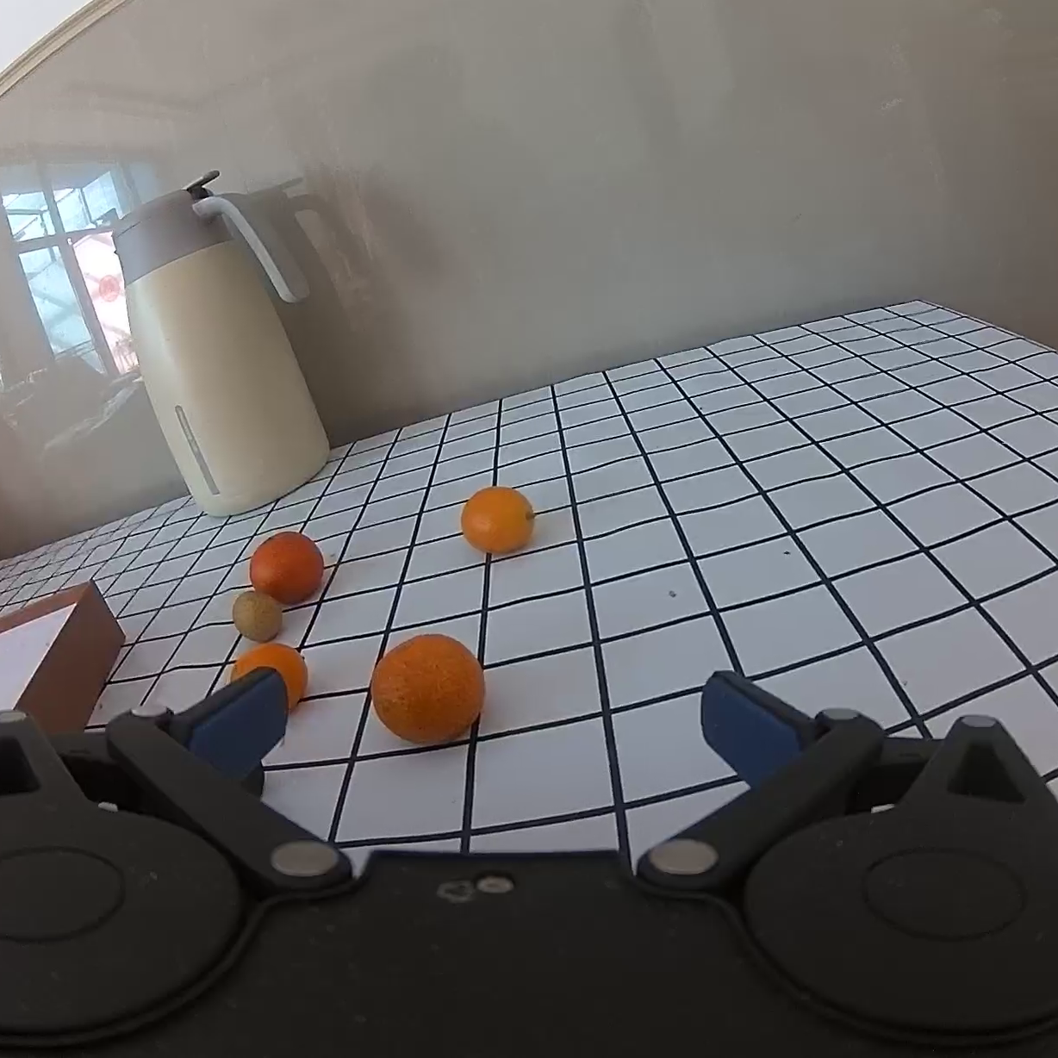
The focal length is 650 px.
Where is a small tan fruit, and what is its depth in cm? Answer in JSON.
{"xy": [255, 613], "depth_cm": 30.6}
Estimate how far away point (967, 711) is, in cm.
15.0
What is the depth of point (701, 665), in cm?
21.3
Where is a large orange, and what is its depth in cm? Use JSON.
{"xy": [289, 565], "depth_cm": 33.0}
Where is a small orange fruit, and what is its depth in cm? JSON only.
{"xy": [427, 682], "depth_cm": 20.8}
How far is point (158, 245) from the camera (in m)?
0.417
